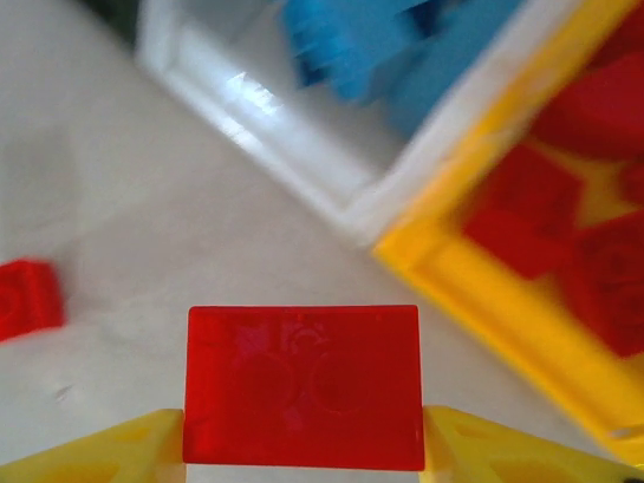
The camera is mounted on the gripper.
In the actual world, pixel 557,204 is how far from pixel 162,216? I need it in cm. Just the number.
16.3

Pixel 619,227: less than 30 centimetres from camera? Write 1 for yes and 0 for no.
1

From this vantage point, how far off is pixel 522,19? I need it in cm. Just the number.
13.0

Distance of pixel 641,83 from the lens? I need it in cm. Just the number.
16.9

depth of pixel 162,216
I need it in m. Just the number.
0.209

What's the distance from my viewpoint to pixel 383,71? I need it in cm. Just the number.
15.3

